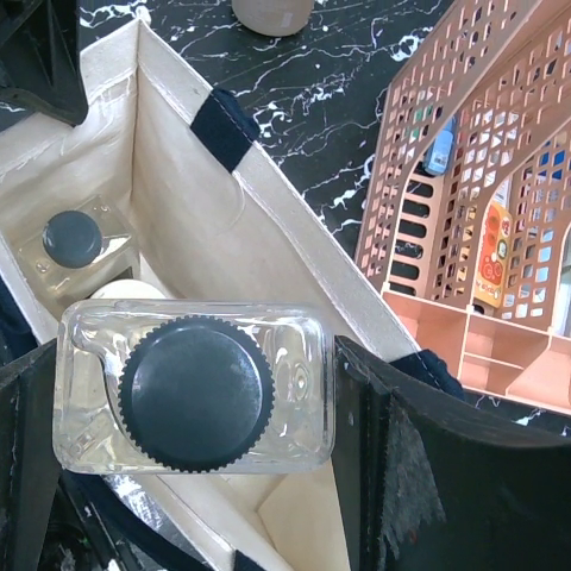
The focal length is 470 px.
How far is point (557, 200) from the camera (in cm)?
45.2
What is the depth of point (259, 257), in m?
0.293
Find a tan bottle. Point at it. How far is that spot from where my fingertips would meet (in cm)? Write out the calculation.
Where the fingertips would meet: at (203, 342), depth ≈ 14.9 cm
Tan bottle: at (274, 18), depth ≈ 49.0 cm
Ahead = object depth - fingertip depth = 49.0 - 14.9 = 34.1 cm
Right of the fingertips ≈ 5.6 cm
Down from the fingertips ≈ -30.3 cm
Total distance = sqrt(ahead^2 + right^2 + down^2) = sqrt(34.1^2 + 5.6^2 + (-30.3)^2) = 46.0 cm
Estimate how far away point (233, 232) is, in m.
0.300
